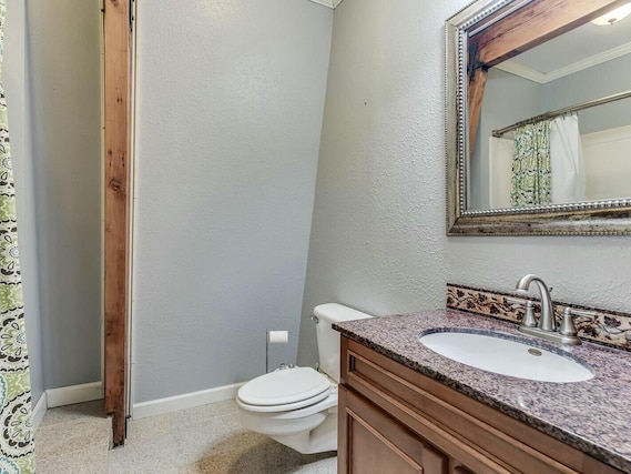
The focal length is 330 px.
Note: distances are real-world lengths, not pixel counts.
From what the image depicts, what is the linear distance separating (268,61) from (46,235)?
1.64m

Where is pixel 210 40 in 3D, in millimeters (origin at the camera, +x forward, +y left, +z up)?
(1809, 580, 1074)

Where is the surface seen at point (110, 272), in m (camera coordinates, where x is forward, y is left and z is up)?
(1.60, 1.01, -0.18)

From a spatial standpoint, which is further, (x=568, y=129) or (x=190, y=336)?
(x=190, y=336)

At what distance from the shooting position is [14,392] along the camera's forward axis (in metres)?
1.00

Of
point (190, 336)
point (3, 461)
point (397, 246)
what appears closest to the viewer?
point (3, 461)

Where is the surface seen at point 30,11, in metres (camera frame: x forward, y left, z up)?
(1.66, 1.47, 1.16)

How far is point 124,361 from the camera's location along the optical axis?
1678 mm

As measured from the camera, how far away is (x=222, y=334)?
2166 mm

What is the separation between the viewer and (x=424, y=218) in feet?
4.90

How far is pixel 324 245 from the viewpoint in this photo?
2204mm

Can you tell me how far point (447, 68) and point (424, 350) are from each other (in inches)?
44.3

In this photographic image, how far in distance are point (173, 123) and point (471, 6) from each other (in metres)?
1.50

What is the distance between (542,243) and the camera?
1.10m

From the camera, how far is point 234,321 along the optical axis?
219cm

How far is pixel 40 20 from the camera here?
5.59 feet

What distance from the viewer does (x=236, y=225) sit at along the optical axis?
210 centimetres

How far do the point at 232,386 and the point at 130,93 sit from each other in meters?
1.86

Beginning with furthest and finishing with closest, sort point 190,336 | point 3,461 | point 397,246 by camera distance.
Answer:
point 190,336
point 397,246
point 3,461

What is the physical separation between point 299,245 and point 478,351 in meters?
1.43

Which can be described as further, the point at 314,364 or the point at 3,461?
the point at 314,364

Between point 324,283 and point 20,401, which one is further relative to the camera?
point 324,283

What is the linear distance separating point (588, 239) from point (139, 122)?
1.97m
